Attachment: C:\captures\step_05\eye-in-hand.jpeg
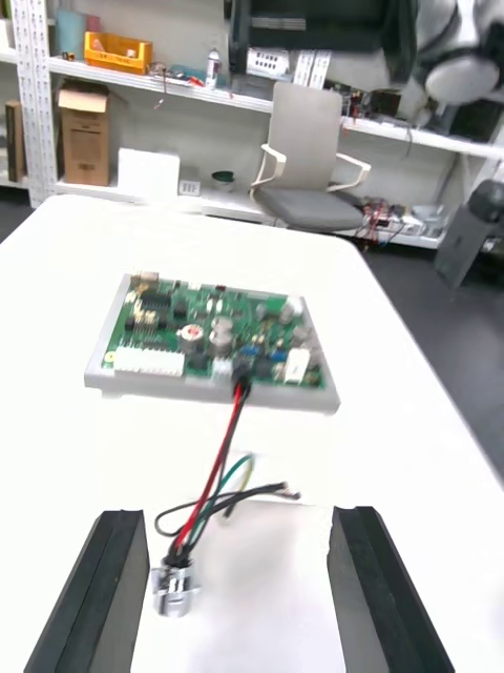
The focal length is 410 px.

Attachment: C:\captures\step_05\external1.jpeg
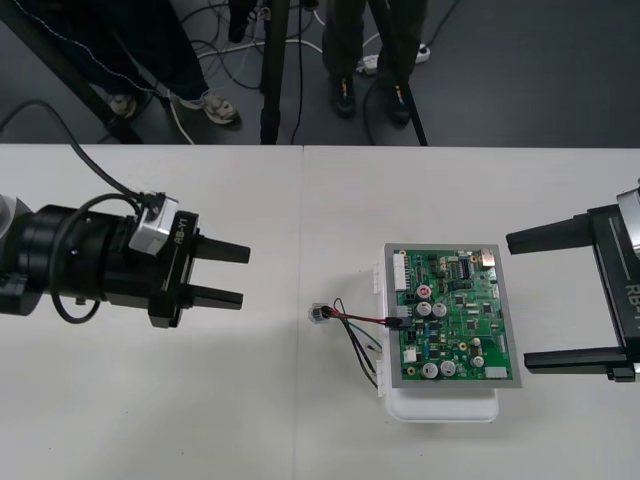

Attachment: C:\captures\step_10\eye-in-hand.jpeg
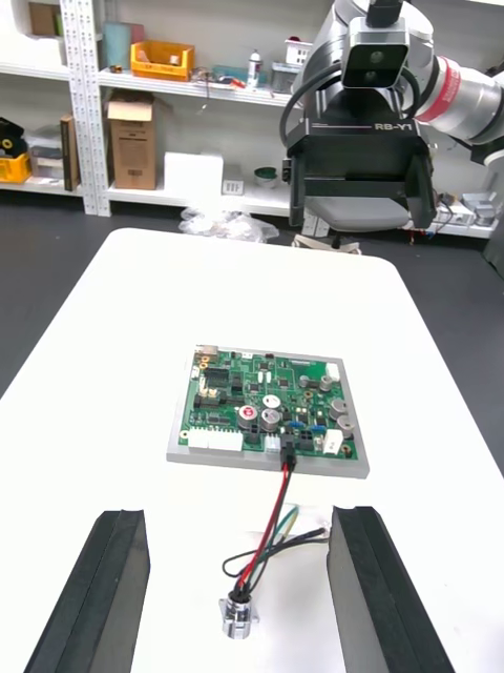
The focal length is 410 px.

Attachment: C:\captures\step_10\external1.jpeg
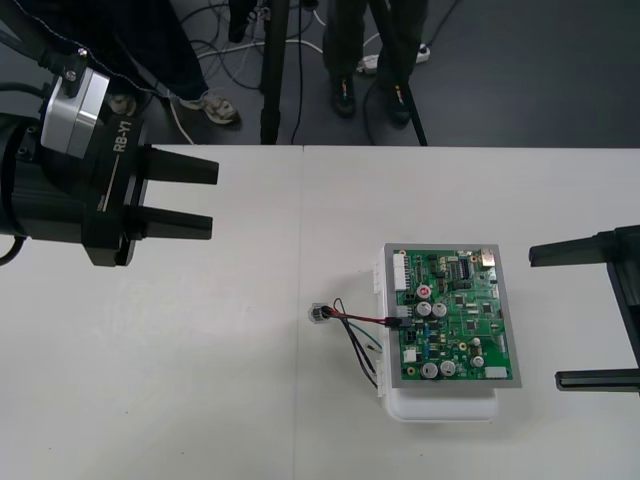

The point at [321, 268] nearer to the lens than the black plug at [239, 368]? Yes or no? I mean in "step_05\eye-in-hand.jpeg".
no

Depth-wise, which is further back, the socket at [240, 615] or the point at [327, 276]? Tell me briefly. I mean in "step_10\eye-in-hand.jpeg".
I think the point at [327, 276].

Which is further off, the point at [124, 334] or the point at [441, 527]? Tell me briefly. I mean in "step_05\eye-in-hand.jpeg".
The point at [441, 527], by depth.

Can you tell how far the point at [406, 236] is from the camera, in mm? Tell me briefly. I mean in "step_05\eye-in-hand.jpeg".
The camera is 2965 millimeters from the point at [406, 236].

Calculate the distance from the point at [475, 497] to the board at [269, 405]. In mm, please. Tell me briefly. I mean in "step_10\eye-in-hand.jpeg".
I'd say 346 millimeters.

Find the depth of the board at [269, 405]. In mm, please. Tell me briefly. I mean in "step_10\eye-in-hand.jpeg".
Depth: 425 millimeters.

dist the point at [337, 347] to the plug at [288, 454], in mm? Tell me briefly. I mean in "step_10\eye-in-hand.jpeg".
Roughly 423 millimeters in a straight line.

